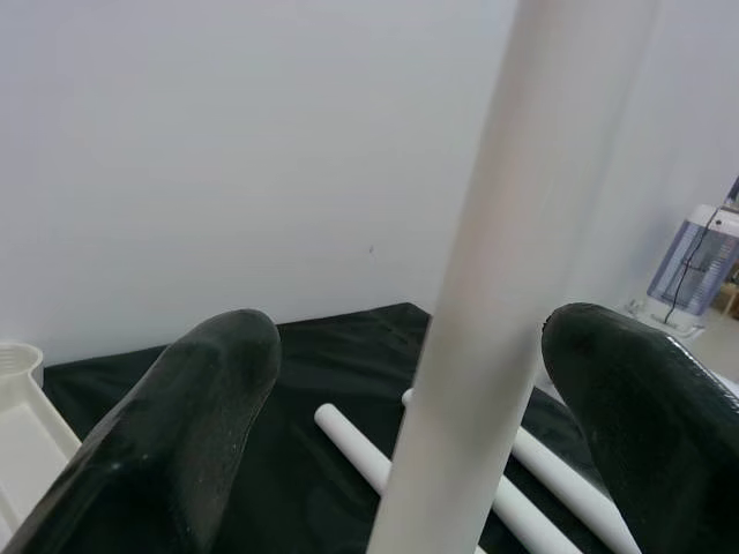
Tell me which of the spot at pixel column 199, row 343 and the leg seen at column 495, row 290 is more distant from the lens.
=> Looks like the leg seen at column 495, row 290.
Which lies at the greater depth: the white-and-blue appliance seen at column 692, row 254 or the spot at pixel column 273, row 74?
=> The white-and-blue appliance seen at column 692, row 254 is further.
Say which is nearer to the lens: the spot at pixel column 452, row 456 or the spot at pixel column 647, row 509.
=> The spot at pixel column 647, row 509, by the look of it.
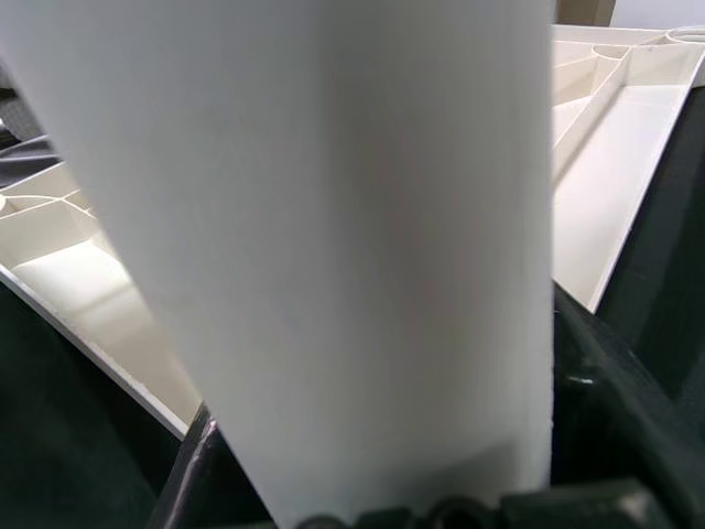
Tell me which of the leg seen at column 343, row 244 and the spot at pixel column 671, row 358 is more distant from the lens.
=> Looks like the spot at pixel column 671, row 358.
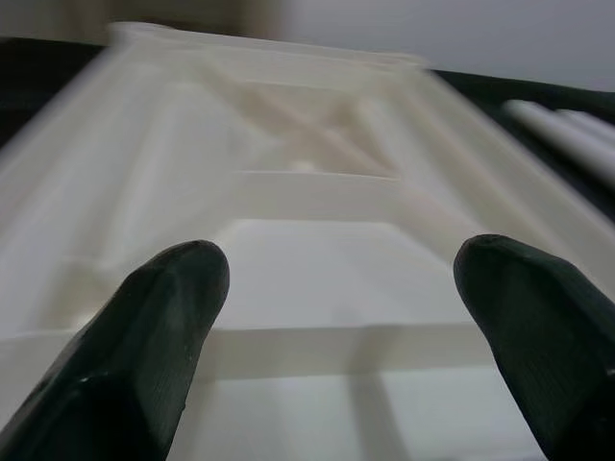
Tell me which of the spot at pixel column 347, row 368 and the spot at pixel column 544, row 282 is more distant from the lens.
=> Looks like the spot at pixel column 347, row 368.
